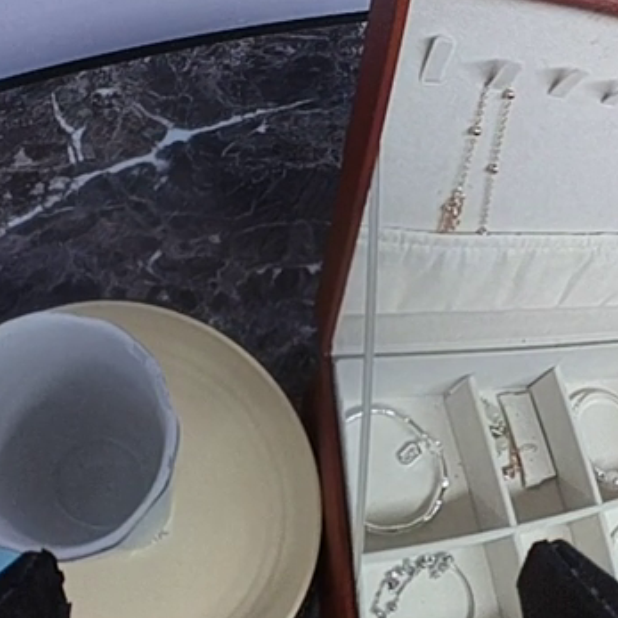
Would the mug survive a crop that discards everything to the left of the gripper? no
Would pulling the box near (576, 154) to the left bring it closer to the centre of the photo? yes
